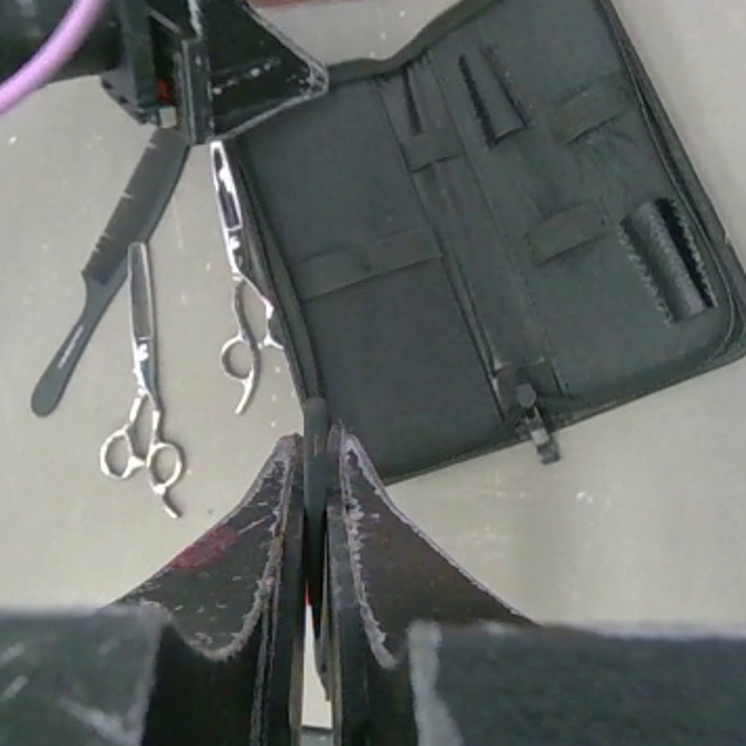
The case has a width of 0.214 m.
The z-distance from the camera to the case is 0.407 m.
